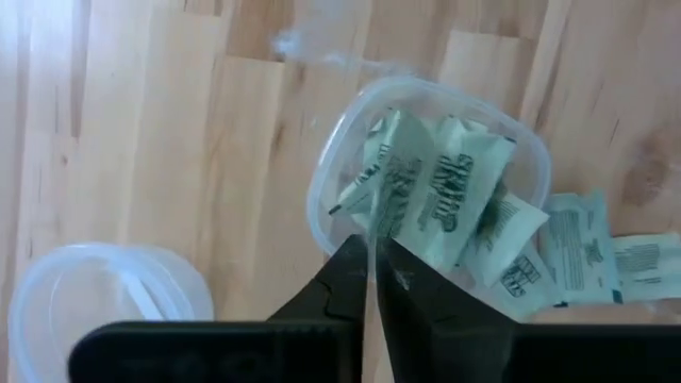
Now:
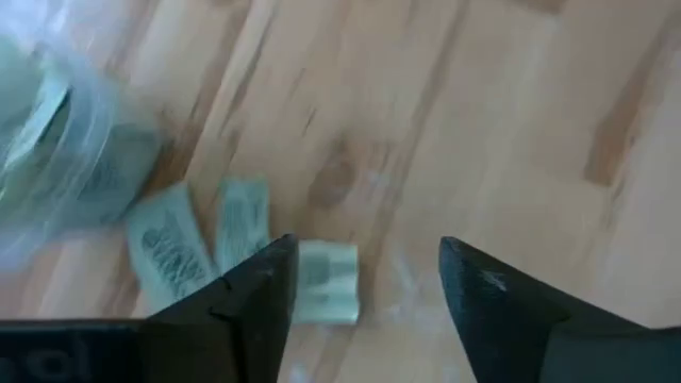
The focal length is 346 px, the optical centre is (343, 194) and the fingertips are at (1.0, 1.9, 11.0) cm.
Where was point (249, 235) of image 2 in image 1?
[582, 238]
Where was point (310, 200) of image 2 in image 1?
[623, 200]
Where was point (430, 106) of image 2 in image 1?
out of view
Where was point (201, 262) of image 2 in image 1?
[537, 266]
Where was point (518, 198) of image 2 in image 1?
out of view
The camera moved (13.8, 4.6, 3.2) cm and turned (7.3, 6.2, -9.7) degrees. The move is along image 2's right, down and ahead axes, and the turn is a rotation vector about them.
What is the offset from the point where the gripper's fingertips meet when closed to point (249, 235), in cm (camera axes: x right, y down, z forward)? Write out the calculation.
Match in image 1: (582, 238)
Lens distortion: small
Without the rotation = (582, 238) rotated by (-7.3, -6.2, 9.7) degrees = (523, 315)
Parallax in x = 523 - 249 = 274 px
Pixels from centre = 523 - 343 = 180 px
Depth = (focal length · move right - pixels from centre · move ahead) / parallax = (346 · 13.8 - 180 · 3.2) / 274 = (4774.8 - 576) / 274 = 4198.8 / 274 = 15.3 cm
Right of the camera = (x - centre x) · depth / focal length = (249 - 343) · 15.3 / 346 = -4.2 cm
Down from the camera = (y - centre y) · depth / focal length = (235 - 194) · 15.3 / 346 = 1.8 cm
Offset = (right, down, depth) - fingertips = (-4.2, 1.8, 15.3) - (1.0, 1.9, 11.0) = (-5.2, -0.1, 4.3) cm
If I closed now, would that point be between the fingertips? no
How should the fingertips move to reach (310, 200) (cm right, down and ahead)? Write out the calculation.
Match in image 1: (623, 200)
Lens distortion: small
Without the rotation = (623, 200) rotated by (-7.3, -6.2, 9.7) degrees = (562, 284)
Parallax in x = 562 - 310 = 252 px
Pixels from centre = 562 - 343 = 219 px
Depth = (focal length · move right - pixels from centre · move ahead) / parallax = (346 · 13.8 - 219 · 3.2) / 252 = (4774.8 - 700.8) / 252 = 4074 / 252 = 16.2 cm
Right of the camera = (x - centre x) · depth / focal length = (310 - 343) · 16.2 / 346 = -1.5 cm
Down from the camera = (y - centre y) · depth / focal length = (200 - 194) · 16.2 / 346 = 0.3 cm
Offset = (right, down, depth) - fingertips = (-1.5, 0.3, 16.2) - (1.0, 1.9, 11.0) = (-2.5, -1.6, 5.2) cm
If I closed now, would that point be between the fingertips? no
